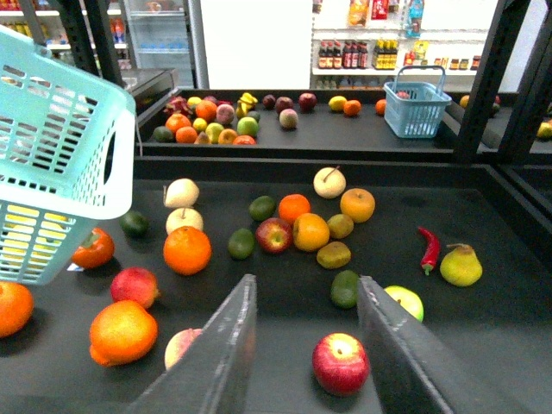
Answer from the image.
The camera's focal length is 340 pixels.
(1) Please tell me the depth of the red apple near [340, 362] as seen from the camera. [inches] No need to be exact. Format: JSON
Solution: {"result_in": 19}
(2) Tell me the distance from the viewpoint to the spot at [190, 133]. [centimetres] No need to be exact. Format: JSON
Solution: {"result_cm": 129}
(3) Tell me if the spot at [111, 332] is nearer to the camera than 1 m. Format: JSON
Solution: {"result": true}
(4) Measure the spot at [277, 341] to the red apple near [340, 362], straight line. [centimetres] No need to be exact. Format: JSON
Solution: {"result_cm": 13}
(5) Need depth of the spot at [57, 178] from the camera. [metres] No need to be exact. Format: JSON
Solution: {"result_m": 0.55}
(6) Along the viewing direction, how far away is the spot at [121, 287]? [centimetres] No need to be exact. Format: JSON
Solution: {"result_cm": 59}
